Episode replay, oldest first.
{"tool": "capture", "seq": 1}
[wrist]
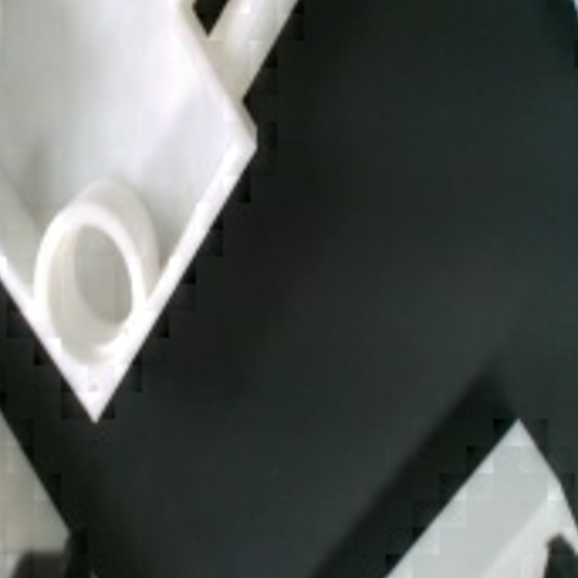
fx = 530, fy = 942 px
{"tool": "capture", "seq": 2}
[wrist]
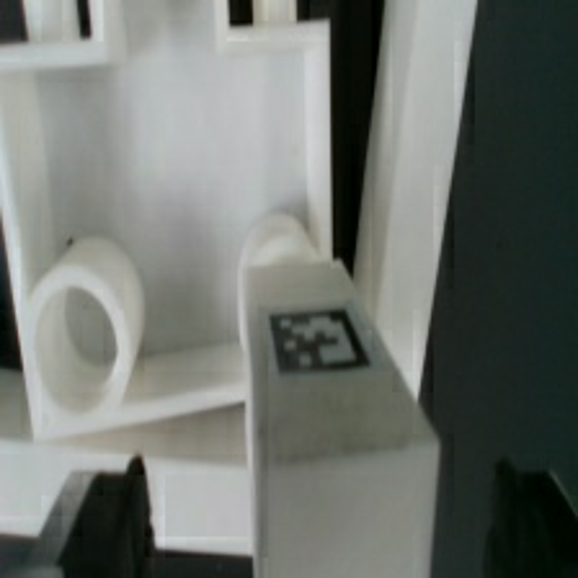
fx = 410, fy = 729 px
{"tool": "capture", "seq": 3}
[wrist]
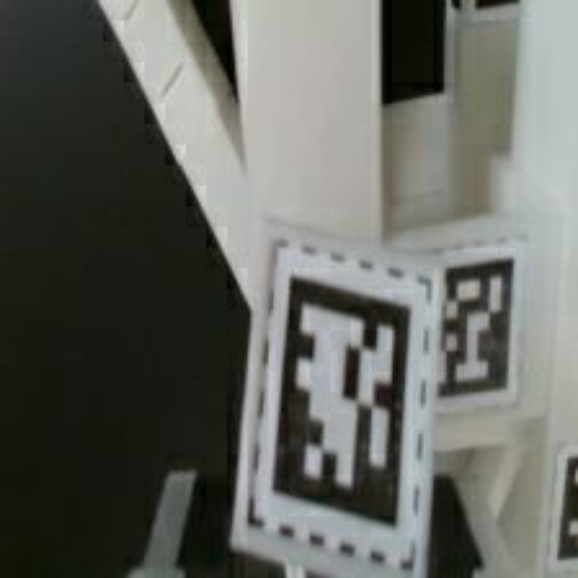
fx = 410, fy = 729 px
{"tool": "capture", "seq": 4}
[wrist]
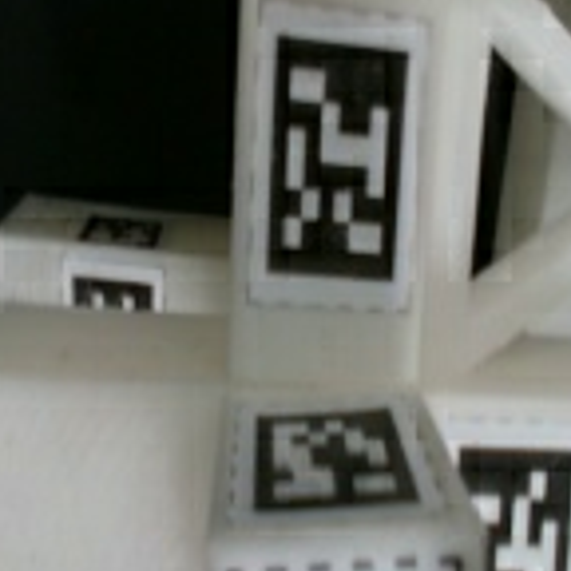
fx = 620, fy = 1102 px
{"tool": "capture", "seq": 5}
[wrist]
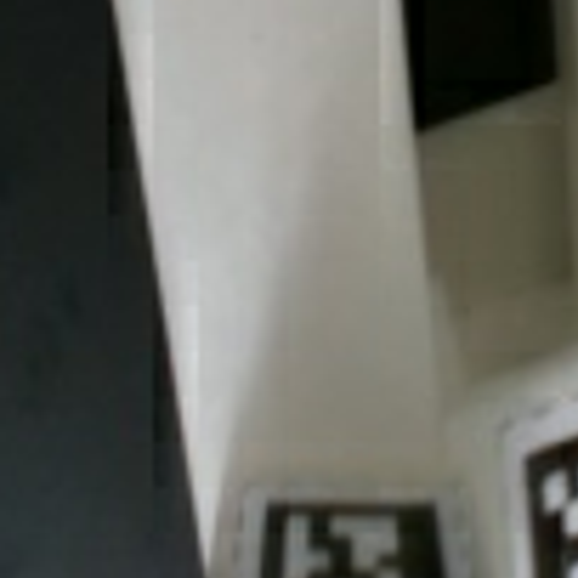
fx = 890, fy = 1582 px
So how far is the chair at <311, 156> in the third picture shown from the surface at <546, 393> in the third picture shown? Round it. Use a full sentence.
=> The actual distance between the chair at <311, 156> in the third picture shown and the surface at <546, 393> in the third picture shown is close to 3 inches.
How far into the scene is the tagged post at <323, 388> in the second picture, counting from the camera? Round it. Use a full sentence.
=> From where the picture was taken, the tagged post at <323, 388> in the second picture is about 3 inches away.
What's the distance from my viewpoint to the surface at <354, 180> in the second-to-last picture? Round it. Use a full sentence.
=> The surface at <354, 180> in the second-to-last picture sits 4 inches from the camera.
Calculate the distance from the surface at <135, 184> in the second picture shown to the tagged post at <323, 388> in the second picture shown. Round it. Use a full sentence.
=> The segment joining the surface at <135, 184> in the second picture shown and the tagged post at <323, 388> in the second picture shown has a length of 4 inches.
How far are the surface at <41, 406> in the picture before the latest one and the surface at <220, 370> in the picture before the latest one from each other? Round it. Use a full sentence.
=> The actual distance between the surface at <41, 406> in the picture before the latest one and the surface at <220, 370> in the picture before the latest one is close to 1 inch.
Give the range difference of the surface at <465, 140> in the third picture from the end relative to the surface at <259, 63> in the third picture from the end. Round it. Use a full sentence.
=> The distance from the camera to the surface at <465, 140> in the third picture from the end exceeds that to the surface at <259, 63> in the third picture from the end by 3 inches.
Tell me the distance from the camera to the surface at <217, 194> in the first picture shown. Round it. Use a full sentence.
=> The distance between the lens and the surface at <217, 194> in the first picture shown is 6 inches.
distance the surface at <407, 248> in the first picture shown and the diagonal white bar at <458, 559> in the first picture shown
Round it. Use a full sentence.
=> From the surface at <407, 248> in the first picture shown to the diagonal white bar at <458, 559> in the first picture shown it is 3 inches.
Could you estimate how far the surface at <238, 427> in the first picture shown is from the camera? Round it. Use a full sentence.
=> From where the picture was taken, the surface at <238, 427> in the first picture shown is about 8 inches away.
